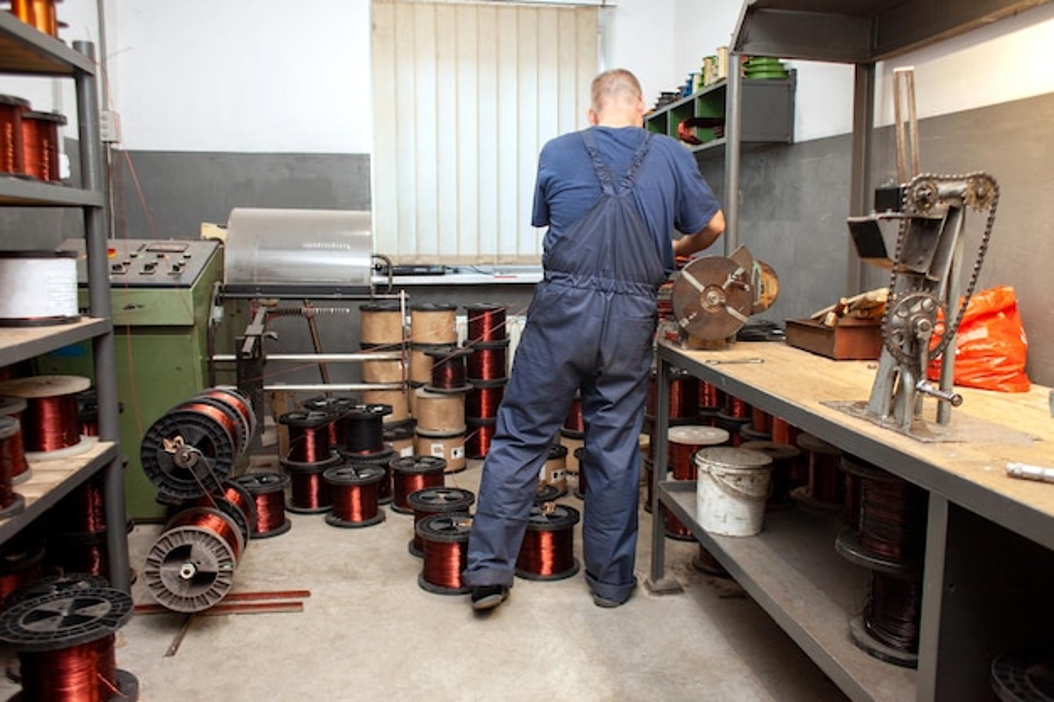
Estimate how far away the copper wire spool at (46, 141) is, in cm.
242.0
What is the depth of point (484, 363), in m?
4.67
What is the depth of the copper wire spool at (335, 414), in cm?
442.6
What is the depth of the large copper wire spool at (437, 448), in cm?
459.4
